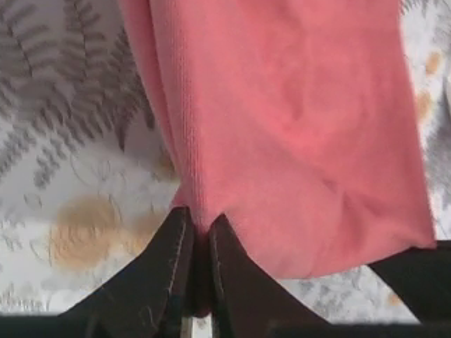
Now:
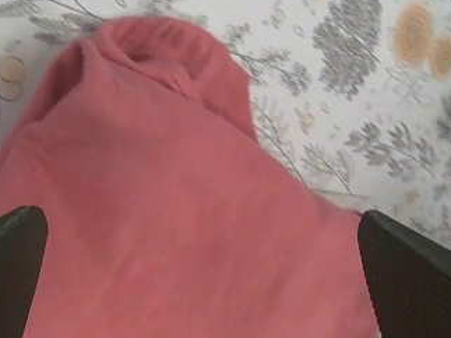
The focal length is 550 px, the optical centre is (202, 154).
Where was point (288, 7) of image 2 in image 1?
out of view
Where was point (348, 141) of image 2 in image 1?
out of view
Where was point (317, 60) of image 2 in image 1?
out of view
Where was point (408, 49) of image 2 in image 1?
out of view
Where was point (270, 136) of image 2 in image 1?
out of view
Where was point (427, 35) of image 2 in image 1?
out of view
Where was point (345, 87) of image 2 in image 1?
out of view
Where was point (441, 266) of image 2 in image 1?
on the gripper
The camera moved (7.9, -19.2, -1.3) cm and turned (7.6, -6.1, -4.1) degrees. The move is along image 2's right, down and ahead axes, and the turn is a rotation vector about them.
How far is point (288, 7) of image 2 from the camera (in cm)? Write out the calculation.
Same point in image 1: out of view, so can't triangulate
Depth ≈ 28.5 cm
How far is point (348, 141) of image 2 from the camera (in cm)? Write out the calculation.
Same point in image 1: out of view, so can't triangulate
Depth ≈ 34.0 cm
